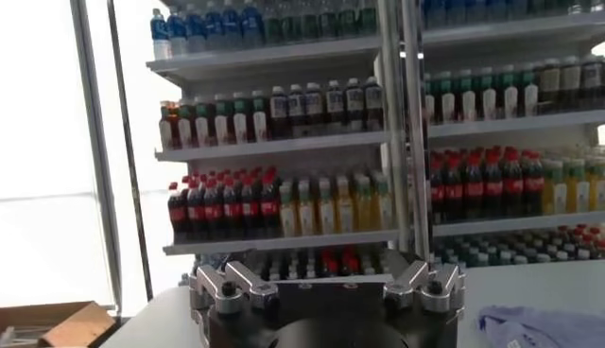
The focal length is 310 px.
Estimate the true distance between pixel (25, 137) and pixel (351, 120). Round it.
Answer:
198 cm
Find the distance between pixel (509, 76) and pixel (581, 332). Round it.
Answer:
98 cm
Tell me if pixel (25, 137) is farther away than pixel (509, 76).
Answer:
Yes
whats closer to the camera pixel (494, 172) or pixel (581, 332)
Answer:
Pixel (581, 332)
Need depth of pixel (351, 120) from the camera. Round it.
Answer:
116 cm
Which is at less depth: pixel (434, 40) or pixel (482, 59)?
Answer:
Pixel (434, 40)
